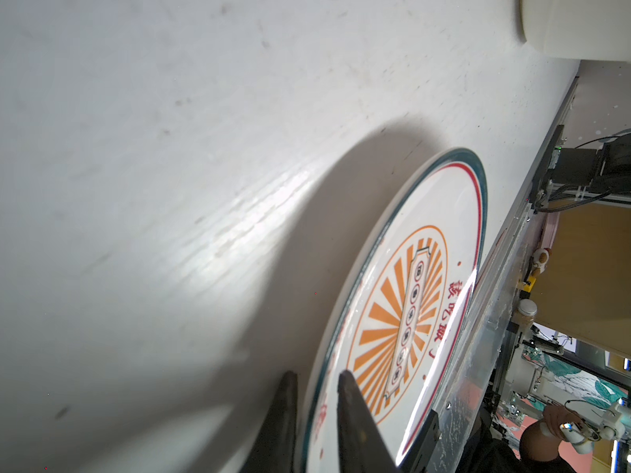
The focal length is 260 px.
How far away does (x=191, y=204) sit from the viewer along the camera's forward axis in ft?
0.176

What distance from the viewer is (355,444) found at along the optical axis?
0.211 feet

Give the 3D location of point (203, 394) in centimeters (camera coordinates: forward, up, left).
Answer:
(7.1, -3.9, 2.9)

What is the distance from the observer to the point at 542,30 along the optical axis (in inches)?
6.67

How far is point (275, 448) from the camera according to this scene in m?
0.064

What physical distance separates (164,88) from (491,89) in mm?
209

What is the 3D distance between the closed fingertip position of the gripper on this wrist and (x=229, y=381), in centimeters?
3.2

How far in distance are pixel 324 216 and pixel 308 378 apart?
0.061m

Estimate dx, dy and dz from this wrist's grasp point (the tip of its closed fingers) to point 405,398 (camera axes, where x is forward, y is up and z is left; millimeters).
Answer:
(93, -57, -63)

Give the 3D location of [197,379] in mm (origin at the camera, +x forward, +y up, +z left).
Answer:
(68, -34, 30)

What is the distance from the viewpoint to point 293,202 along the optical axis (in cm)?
7.3

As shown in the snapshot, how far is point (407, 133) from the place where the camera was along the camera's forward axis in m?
0.106

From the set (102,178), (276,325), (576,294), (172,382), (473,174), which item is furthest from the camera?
(576,294)

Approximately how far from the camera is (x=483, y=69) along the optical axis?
6.17 inches

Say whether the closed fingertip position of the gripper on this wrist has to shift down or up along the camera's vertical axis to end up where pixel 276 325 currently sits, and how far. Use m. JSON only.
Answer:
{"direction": "up", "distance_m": 0.023}

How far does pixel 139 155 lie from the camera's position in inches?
1.79

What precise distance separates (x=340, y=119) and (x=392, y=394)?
0.161 metres

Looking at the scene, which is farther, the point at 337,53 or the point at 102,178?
the point at 337,53

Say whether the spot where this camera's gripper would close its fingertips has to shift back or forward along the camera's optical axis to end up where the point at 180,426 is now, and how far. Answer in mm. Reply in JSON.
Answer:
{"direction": "back", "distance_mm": 27}

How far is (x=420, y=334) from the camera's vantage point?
0.581 feet

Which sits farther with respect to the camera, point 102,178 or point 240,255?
point 240,255

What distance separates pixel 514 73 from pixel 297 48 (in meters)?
0.234

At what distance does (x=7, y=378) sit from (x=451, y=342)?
10.39 inches

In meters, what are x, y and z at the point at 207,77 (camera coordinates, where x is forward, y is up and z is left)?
(0.049, 0.028, 0.020)

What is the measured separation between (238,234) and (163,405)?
0.135ft

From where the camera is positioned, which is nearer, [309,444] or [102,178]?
[102,178]

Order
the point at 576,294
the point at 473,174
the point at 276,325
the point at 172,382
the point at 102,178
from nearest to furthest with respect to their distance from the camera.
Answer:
1. the point at 102,178
2. the point at 172,382
3. the point at 276,325
4. the point at 473,174
5. the point at 576,294
